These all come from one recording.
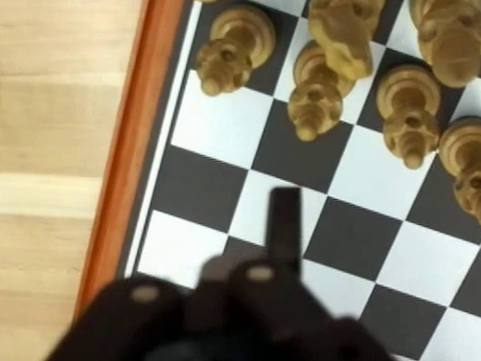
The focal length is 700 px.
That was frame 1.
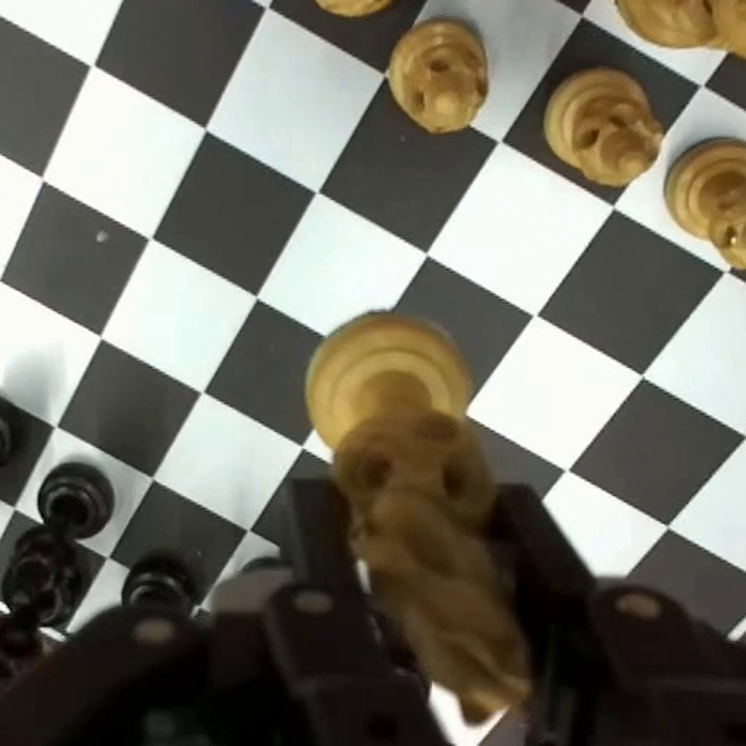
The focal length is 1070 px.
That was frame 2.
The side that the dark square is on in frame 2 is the left.
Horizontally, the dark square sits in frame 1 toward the right.
